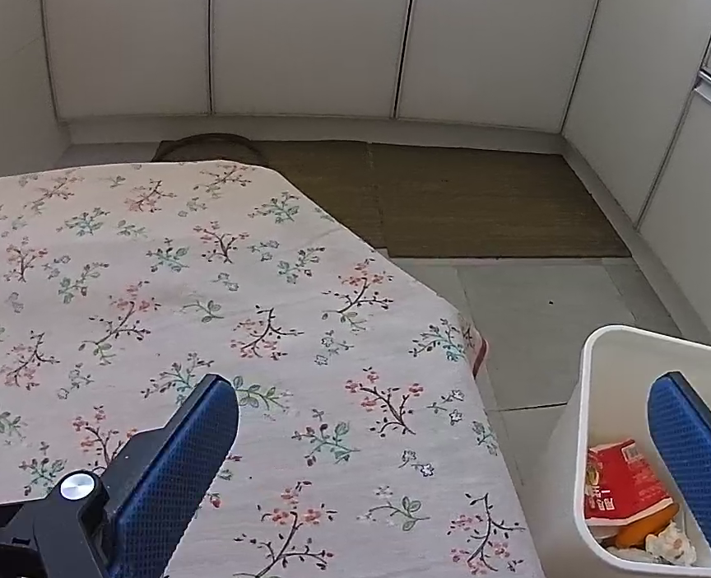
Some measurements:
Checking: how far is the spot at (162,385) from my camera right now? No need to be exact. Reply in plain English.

From the lens, the spot at (162,385) is about 34 cm away.

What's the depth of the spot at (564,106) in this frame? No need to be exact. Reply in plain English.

The camera depth at the spot at (564,106) is 103 cm.

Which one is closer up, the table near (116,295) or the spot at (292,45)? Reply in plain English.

Of the table near (116,295) and the spot at (292,45), the shallower in depth is the table near (116,295).

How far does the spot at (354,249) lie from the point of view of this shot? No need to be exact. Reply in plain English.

The camera depth at the spot at (354,249) is 46 cm.

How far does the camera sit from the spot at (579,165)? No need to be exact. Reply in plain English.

The spot at (579,165) appears at a camera distance of 107 cm.

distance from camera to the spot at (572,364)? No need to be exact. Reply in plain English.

The estimated depth of the spot at (572,364) from the camera is 70 cm.

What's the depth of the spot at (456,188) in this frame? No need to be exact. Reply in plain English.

The spot at (456,188) lies at roughly 102 cm from the camera.

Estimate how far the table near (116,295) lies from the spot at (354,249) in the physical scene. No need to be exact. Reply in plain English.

The actual distance between the spot at (354,249) and the table near (116,295) is close to 22 cm.

